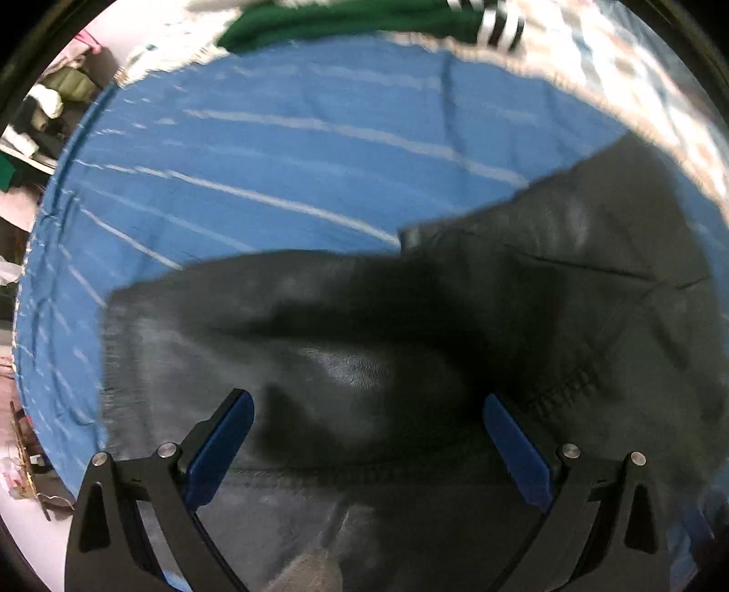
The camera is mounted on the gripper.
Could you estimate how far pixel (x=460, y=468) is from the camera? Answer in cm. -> 11.2 cm
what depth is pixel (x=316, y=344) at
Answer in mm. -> 131 mm
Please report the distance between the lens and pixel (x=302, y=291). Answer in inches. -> 5.4 in
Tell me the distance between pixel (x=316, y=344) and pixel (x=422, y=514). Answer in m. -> 0.098 m
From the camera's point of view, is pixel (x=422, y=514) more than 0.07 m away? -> Yes
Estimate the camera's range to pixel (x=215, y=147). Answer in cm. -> 18.3 cm
